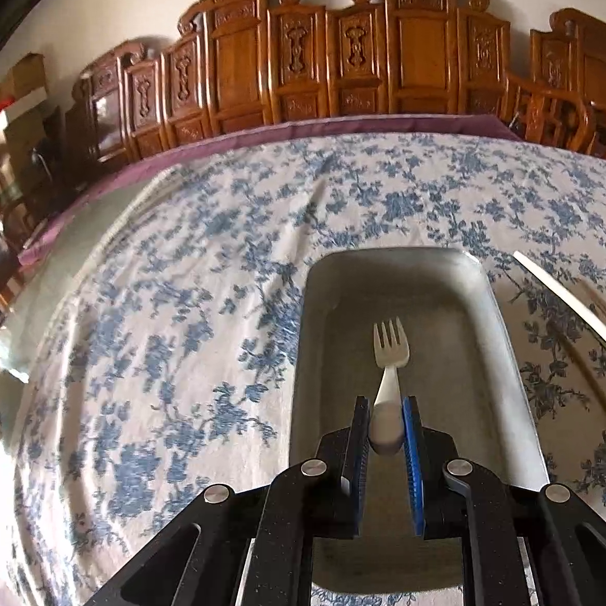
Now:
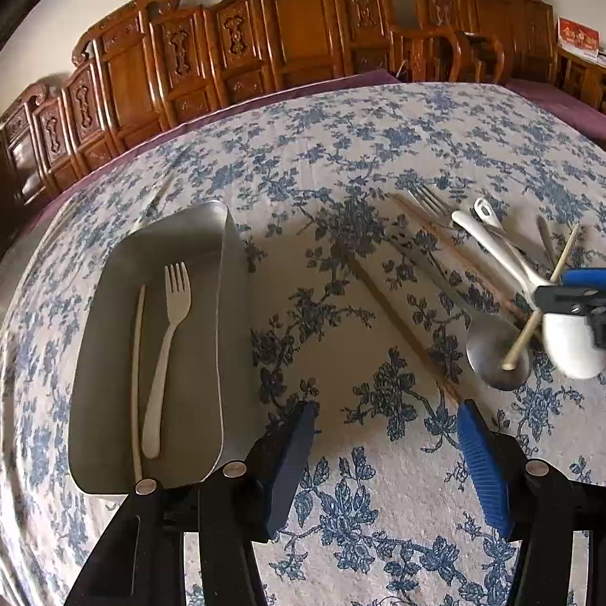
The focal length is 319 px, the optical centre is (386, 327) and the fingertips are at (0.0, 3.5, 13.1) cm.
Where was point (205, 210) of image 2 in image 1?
[444, 257]
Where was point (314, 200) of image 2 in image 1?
[516, 267]
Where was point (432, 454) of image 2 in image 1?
out of view
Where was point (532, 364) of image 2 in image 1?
out of view
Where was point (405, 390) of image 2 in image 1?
out of view
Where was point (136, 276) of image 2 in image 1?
[324, 299]
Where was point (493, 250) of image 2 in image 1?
out of view
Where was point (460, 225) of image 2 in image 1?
out of view
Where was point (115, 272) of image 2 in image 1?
[314, 291]
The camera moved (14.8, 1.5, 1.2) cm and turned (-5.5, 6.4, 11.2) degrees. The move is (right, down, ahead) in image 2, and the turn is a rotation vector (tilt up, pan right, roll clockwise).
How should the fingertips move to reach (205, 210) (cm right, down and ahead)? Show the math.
In image 1: (444, 257)
Lens distortion: too large to triangulate
Depth by eye: about 21.1 cm
Right of the camera: about -14.4 cm
Down from the camera: about -9.3 cm
From the fingertips = (right, down, depth) - fingertips = (-14.4, -9.3, 21.1) - (0.0, 3.5, 13.1) = (-14.4, -12.8, 8.0) cm
Would the fingertips close on that exact spot? no
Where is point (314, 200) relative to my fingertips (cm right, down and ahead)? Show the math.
In image 1: (516, 267)
Lens distortion: too large to triangulate
Depth by eye: about 28.6 cm
Right of the camera: about -7.0 cm
Down from the camera: about -12.3 cm
From the fingertips = (right, down, depth) - fingertips = (-7.0, -12.3, 28.6) - (0.0, 3.5, 13.1) = (-7.0, -15.8, 15.5) cm
Would the fingertips close on that exact spot? no
